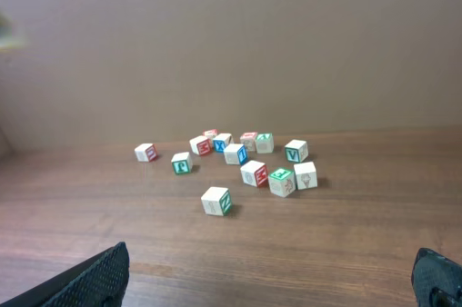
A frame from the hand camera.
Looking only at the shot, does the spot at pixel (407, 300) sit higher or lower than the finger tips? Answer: Lower
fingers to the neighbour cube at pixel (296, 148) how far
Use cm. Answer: 42.6 cm
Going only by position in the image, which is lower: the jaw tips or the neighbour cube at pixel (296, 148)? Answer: The jaw tips
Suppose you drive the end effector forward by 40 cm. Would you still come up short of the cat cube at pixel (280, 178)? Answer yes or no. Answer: No
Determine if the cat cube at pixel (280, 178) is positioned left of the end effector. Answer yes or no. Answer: No
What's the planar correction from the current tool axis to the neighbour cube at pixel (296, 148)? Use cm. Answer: Right 4.2 cm, then down 13.5 cm
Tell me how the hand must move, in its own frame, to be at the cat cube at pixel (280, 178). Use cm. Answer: Right 1.2 cm, then down 14.1 cm, then forward 30.6 cm
